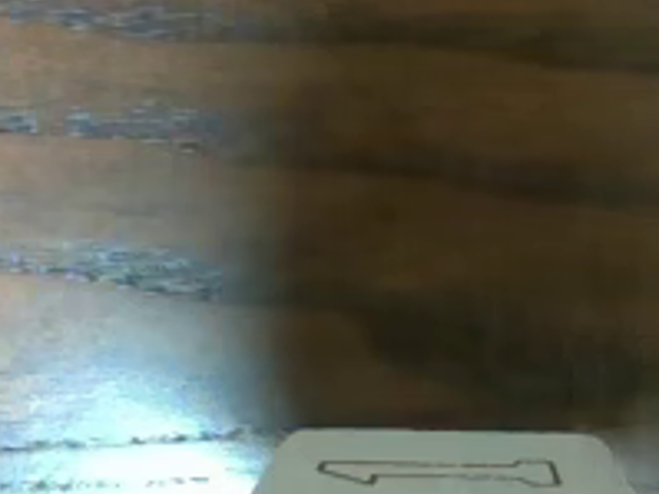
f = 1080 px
| the spot at pixel column 74, row 87 z distance from camera | 11.4 centimeters |
| the spot at pixel column 362, row 323 depth estimate | 11.5 centimeters |
| camera range to the spot at pixel column 283, row 193 | 11.3 centimeters |
| depth to the spot at pixel column 160, row 97 | 11.3 centimeters |
| straight-line distance the spot at pixel column 283, row 193 to the spot at pixel column 362, row 323 | 1.6 centimeters |
